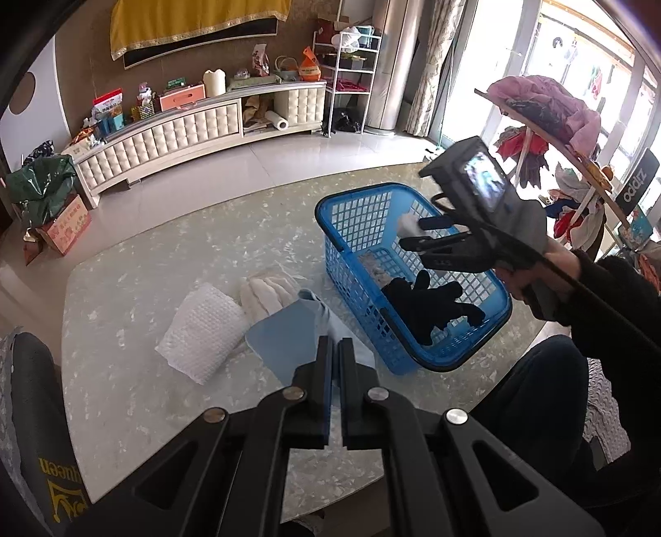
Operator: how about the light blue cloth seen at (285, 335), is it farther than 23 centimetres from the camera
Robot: No
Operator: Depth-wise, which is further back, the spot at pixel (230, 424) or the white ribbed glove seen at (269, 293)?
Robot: The white ribbed glove seen at (269, 293)
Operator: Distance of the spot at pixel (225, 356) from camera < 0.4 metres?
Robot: Yes
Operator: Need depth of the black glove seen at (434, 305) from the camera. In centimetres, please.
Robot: Approx. 31.5 centimetres
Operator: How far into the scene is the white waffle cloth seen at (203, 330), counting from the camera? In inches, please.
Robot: Approx. 11.7 inches
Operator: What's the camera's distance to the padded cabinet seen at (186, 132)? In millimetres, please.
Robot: Approx. 1116 millimetres
